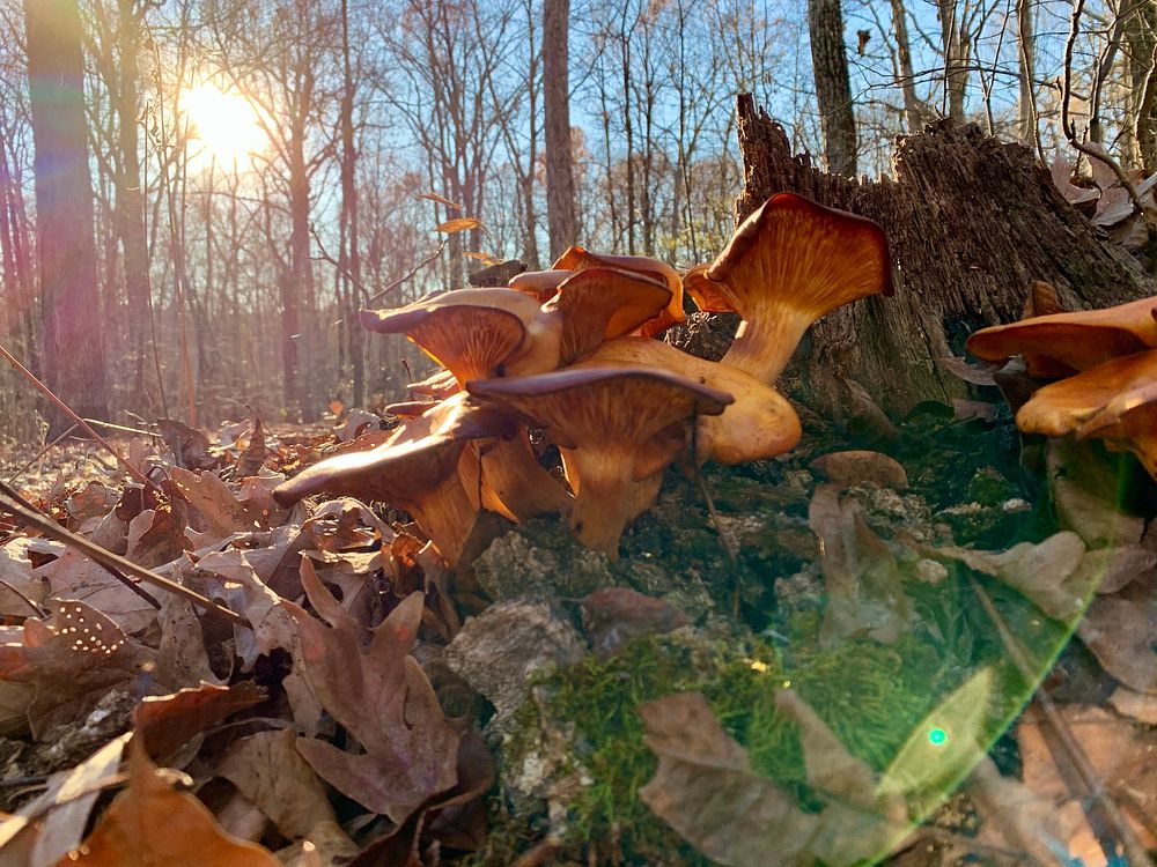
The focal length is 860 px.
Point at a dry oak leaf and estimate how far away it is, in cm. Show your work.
Pixel: (374, 705)
Endpoints: (309, 569), (413, 809)
Size in pixels = sqrt((413 - 309)**2 + (809 - 569)**2) = 262 px
Real size ~ 8.8 cm
Depth = focal length * real size / size in pixels = 860 * 8.8 / 262 = 28.9 cm
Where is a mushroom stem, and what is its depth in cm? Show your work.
Pixel: (608, 497)
Endpoints: (603, 553), (611, 449)
Size in pixels = sqrt((611 - 603)**2 + (553 - 449)**2) = 104 px
Real size ~ 4.3 cm
Depth = focal length * real size / size in pixels = 860 * 4.3 / 104 = 35.6 cm
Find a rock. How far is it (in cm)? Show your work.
Pixel: (511, 651)
Endpoints: (461, 676), (568, 623)
Size in pixels = sqrt((568 - 461)**2 + (676 - 623)**2) = 119 px
Real size ~ 4.3 cm
Depth = focal length * real size / size in pixels = 860 * 4.3 / 119 = 31.1 cm
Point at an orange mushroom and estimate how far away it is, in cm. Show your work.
Pixel: (608, 435)
Endpoints: (469, 384), (668, 462)
Size in pixels = sqrt((668 - 469)**2 + (462 - 384)**2) = 214 px
Real size ~ 8.0 cm
Depth = focal length * real size / size in pixels = 860 * 8.0 / 214 = 32.1 cm
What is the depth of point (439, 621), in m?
0.355
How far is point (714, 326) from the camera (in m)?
0.477
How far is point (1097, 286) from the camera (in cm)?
47.8
